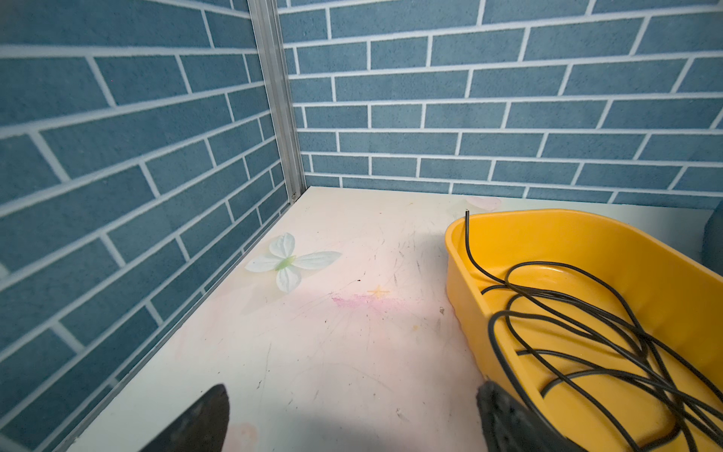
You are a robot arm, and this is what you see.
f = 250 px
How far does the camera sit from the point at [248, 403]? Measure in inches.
7.5 inches
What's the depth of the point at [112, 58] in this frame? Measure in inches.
8.9 inches
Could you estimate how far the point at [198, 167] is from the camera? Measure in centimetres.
32.6 centimetres
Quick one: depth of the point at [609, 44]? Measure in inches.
12.8 inches
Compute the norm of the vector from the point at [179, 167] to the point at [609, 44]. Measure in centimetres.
55.5 centimetres
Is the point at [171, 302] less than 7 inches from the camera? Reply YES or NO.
NO
